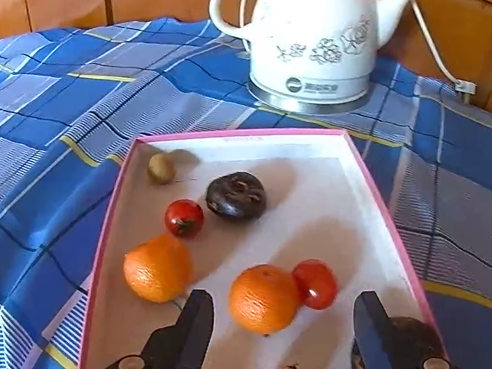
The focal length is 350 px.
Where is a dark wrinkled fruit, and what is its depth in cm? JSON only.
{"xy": [236, 197], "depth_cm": 23.6}
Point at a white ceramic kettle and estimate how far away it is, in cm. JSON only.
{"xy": [317, 29], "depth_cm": 31.3}
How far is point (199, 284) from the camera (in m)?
0.213
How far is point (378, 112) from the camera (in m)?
0.390
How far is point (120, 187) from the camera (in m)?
0.235
